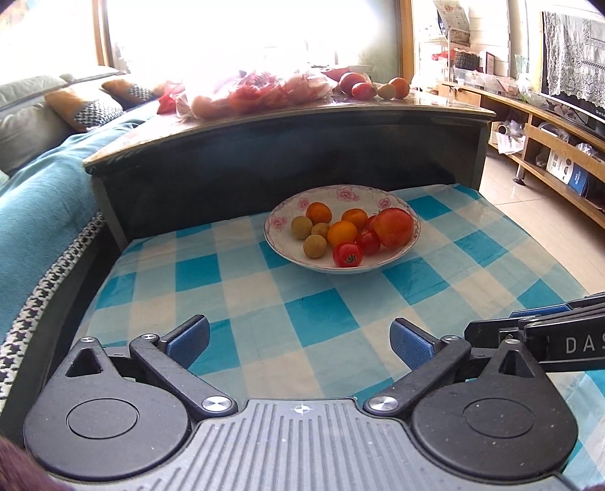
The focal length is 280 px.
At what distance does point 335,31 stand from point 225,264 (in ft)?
9.119

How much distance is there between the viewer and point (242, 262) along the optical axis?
0.336 meters

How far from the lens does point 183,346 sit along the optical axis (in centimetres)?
10.6

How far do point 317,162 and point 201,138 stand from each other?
16.3cm

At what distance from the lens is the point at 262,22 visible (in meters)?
1.920

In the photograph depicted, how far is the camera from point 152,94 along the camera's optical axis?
1.381 metres

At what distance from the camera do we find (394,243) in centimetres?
29.0

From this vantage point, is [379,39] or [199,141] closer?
[199,141]

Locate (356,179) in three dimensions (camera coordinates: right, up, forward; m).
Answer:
(0.082, 0.116, 0.414)

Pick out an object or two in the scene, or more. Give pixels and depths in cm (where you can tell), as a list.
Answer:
- houndstooth-patterned orange cushion (89,108): 88.7 cm
- blue-and-white checked tablecloth (310,302): 28.0 cm
- teal sofa cover (42,200)

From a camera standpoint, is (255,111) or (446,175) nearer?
(255,111)

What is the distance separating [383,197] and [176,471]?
15.04 inches

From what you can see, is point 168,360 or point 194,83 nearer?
point 168,360

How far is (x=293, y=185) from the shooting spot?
0.399 m

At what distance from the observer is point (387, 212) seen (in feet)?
0.966

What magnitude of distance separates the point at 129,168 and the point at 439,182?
19.55 inches

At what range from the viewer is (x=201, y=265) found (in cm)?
33.5

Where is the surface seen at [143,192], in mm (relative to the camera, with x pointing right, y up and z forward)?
(-229, 91, 351)
